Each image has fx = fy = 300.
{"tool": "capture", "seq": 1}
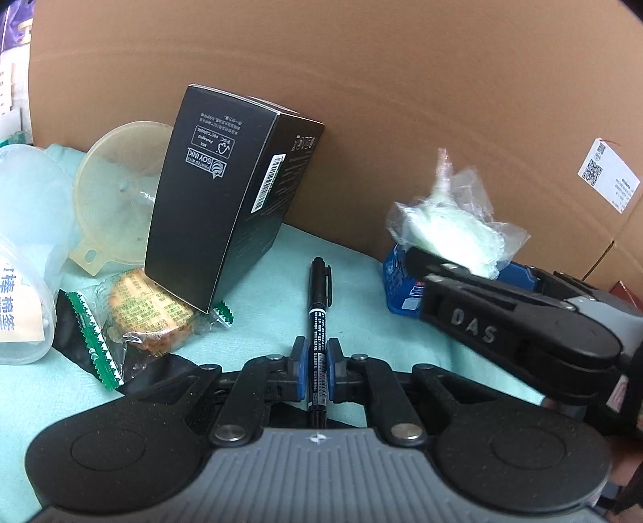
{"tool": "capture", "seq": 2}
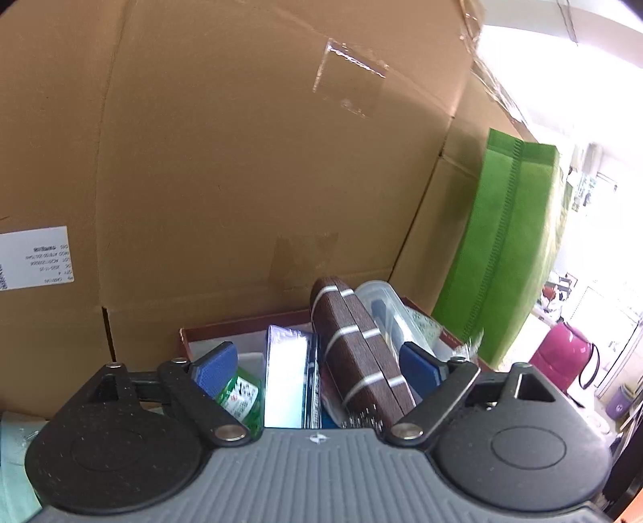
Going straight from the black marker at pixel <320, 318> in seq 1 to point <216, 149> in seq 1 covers 110 millimeters.
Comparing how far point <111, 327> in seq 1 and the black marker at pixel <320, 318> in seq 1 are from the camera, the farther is the black marker at pixel <320, 318> in seq 1.
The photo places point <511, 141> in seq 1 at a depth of 171 millimeters.
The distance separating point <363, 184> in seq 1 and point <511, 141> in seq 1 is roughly 124 millimeters.
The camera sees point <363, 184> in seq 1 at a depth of 222 millimeters.
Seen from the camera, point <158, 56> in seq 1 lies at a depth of 184 millimeters.
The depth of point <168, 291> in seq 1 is 149 millimeters.
